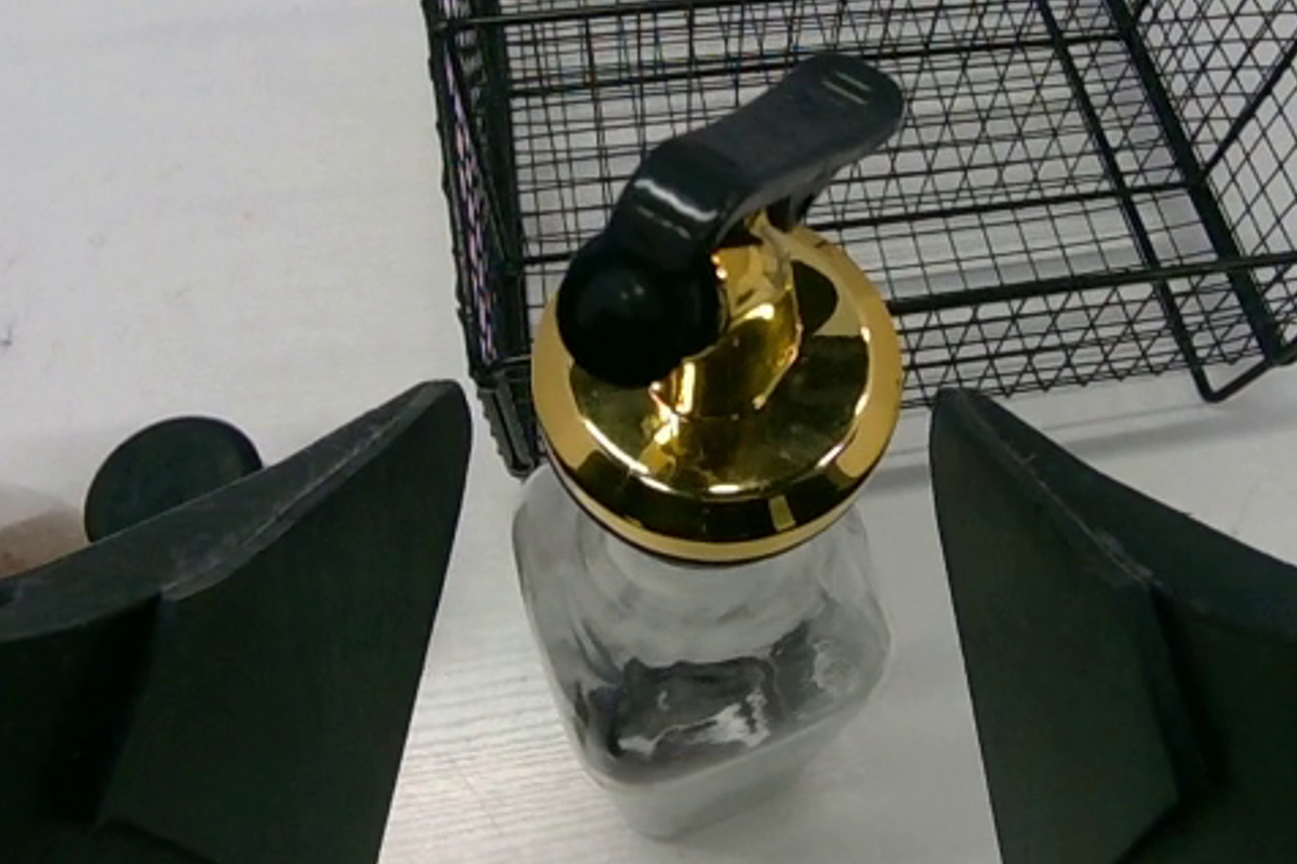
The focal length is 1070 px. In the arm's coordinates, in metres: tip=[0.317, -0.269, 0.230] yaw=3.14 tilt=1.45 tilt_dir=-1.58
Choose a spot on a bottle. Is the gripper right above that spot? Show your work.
Bottle: pixel (649, 622)
Spot straight below the gripper: (669, 704)
Error right in the image ~ -0.005 m
Error up in the image ~ -0.029 m (measured parallel to the ground, though from here the point appears above the landing spot)
Image right, in the arm's axes = (cos(yaw), sin(yaw)) = (cos(3.14), sin(3.14)) = (-1.000, 0.002)
Image up, in the arm's axes = (-sin(yaw), cos(yaw)) = (-0.002, -1.000)
Move = error right * image right + error up * image up = -0.005 * (-1.000, 0.002) + (-0.029) * (-0.002, -1.000) = (0.005, 0.029) m
Goal = tip + move = (0.317, -0.269) + (0.005, 0.029) = (0.322, -0.240) m
Distance to move = sqrt(0.005**2 + 0.029**2) = 0.029 m
Lined up (within 0.02 m)? 0.029 >= 0.02, so no
